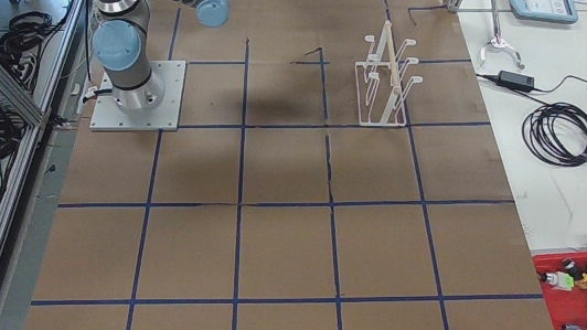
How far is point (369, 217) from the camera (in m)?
1.037
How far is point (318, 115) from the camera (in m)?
1.192
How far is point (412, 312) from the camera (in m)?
0.927
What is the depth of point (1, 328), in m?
1.671
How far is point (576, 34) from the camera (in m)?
1.440
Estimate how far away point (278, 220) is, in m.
1.035
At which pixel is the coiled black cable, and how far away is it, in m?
(558, 134), 1.214 m
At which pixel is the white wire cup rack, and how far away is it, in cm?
(386, 99), 107.2 cm
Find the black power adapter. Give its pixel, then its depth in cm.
(504, 76), 133.3 cm
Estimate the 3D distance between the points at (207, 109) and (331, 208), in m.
0.467
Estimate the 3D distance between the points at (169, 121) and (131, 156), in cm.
14.2
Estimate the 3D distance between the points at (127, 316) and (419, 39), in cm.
116.7
